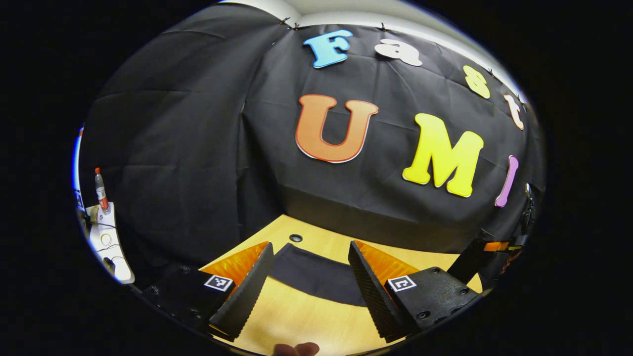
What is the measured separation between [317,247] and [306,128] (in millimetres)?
524

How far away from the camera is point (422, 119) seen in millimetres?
445

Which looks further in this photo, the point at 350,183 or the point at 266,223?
the point at 266,223

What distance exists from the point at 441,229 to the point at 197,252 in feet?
3.92

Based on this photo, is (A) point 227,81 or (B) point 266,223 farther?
(B) point 266,223

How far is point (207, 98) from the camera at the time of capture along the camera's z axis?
472mm

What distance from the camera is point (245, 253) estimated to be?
0.364 ft

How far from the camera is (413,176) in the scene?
500mm

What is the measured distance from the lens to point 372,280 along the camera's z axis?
77mm

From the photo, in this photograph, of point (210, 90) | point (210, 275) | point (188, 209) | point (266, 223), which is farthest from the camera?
point (266, 223)

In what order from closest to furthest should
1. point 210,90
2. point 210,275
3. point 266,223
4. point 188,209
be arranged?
point 210,275 < point 210,90 < point 188,209 < point 266,223

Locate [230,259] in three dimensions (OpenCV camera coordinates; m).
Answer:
(-0.068, 0.070, 0.097)

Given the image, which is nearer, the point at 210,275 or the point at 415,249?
the point at 210,275

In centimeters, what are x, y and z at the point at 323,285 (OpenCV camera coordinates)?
(2.1, 32.2, 34.6)

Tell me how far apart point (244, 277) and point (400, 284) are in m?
0.10

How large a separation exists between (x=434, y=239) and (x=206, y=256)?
3.783 ft

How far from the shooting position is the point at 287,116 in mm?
608

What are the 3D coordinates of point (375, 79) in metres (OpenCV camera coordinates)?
(0.240, -0.468, 0.478)

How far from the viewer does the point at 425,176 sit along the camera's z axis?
0.48 m

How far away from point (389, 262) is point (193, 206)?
2.527 ft

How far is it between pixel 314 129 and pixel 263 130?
0.23 m

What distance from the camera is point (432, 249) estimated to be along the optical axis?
0.55 m

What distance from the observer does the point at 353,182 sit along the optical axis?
572mm
